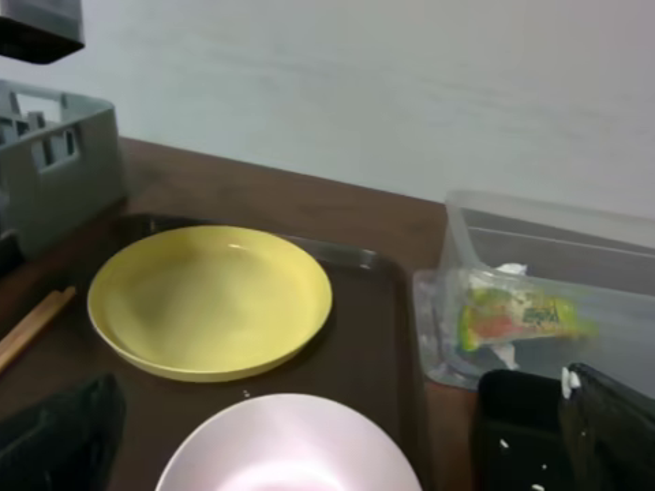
Along the camera's viewing axis, the spot at x=463, y=273 is 0.306 meters out.
Along the camera's viewing axis, the spot at x=624, y=205 is 0.558 meters out.
Along the camera's viewing axis, the spot at x=414, y=243 is 0.501 meters out.
Along the camera's viewing axis, the spot at x=354, y=48 is 0.538 meters out.
Along the camera's viewing axis, the spot at x=246, y=464 is 0.227 meters out.
Along the camera's viewing axis, the spot at x=471, y=345 is 0.329 meters out.
